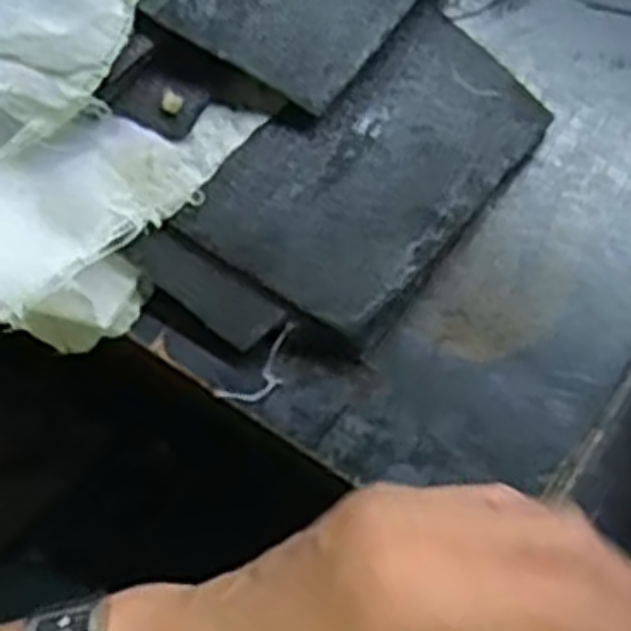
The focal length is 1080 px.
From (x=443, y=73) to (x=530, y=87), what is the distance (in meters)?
0.036

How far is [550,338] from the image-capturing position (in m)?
0.336

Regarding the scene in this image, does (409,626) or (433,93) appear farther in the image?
(433,93)

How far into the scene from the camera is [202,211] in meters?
0.324

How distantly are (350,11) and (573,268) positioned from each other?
10.6 cm

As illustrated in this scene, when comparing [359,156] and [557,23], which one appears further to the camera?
[557,23]

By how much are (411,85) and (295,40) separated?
40 millimetres

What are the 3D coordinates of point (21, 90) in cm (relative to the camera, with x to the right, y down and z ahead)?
(-8.6, -6.6, 31.9)

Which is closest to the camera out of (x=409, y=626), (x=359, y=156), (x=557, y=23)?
(x=409, y=626)

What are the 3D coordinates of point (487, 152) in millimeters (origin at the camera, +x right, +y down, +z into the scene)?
(53, -51, 333)

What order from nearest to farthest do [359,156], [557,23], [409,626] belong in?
[409,626]
[359,156]
[557,23]

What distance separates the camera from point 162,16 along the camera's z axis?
0.312 meters

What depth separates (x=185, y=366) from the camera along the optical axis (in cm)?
34.3

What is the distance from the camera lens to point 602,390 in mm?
332

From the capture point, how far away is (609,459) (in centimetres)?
32.9

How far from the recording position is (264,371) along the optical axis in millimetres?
336

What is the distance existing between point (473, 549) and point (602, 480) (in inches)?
3.41

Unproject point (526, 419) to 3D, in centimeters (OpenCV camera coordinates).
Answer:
(6.5, 3.2, 33.0)

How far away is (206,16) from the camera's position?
12.26 inches

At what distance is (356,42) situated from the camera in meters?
0.322

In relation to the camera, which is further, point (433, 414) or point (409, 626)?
point (433, 414)

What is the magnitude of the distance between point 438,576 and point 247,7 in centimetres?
16.9

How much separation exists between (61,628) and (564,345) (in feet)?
0.550
